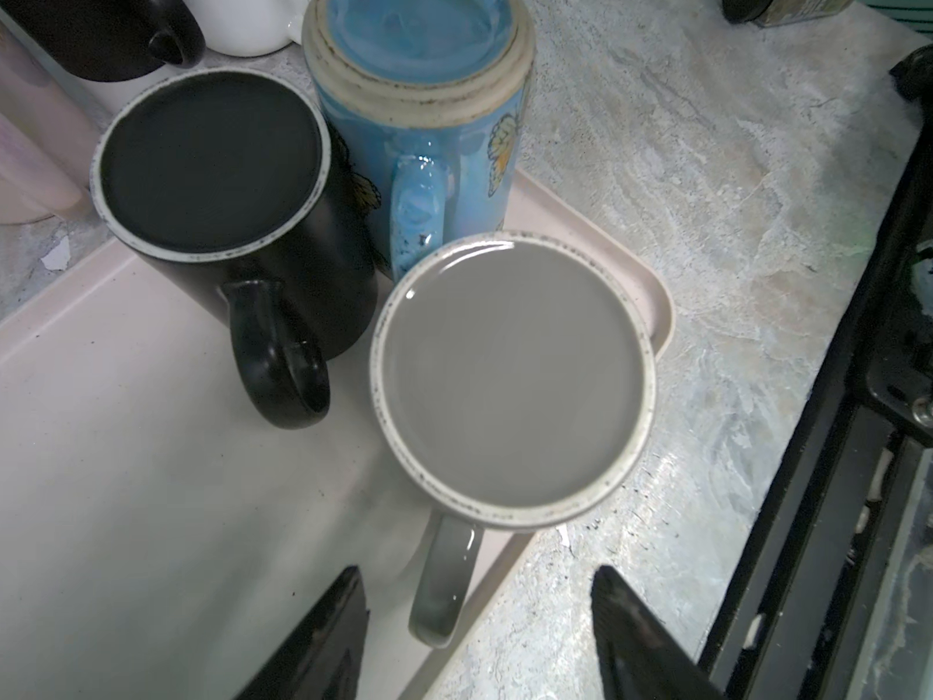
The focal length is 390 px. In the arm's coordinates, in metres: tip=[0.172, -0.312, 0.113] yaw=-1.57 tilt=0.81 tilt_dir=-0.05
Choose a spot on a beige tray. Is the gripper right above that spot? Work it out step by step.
Beige tray: pixel (105, 485)
Going straight down, the gripper lands at: (466, 543)
Offset right in the image ≈ -0.177 m
Offset up in the image ≈ 0.026 m
Image right, in the arm's axes = (cos(yaw), sin(yaw)) = (cos(-1.57), sin(-1.57)) = (0.001, -1.000)
Image up, in the arm's axes = (-sin(yaw), cos(yaw)) = (1.000, 0.001)
Move = offset right × image right + offset up × image up = -0.177 × (0.001, -1.000) + 0.026 × (1.000, 0.001) = (0.026, 0.177) m
Goal = tip + move = (0.172, -0.312) + (0.026, 0.177) = (0.198, -0.135) m
Distance to move = √(0.026² + 0.177²) = 0.179 m
Lined up (within 0.02 m)? 0.179 ≥ 0.02, so no
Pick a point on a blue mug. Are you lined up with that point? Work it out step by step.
Blue mug: pixel (414, 97)
Going straight down, the gripper lands at: (466, 543)
Offset right in the image ≈ -0.021 m
Offset up in the image ≈ 0.137 m
Image right, in the arm's axes = (cos(yaw), sin(yaw)) = (cos(-1.57), sin(-1.57)) = (0.001, -1.000)
Image up, in the arm's axes = (-sin(yaw), cos(yaw)) = (1.000, 0.001)
Move = offset right × image right + offset up × image up = -0.021 × (0.001, -1.000) + 0.137 × (1.000, 0.001) = (0.137, 0.021) m
Goal = tip + move = (0.172, -0.312) + (0.137, 0.021) = (0.309, -0.291) m
Distance to move = √(0.137² + 0.021²) = 0.139 m
Lined up (within 0.02 m)? 0.139 ≥ 0.02, so no
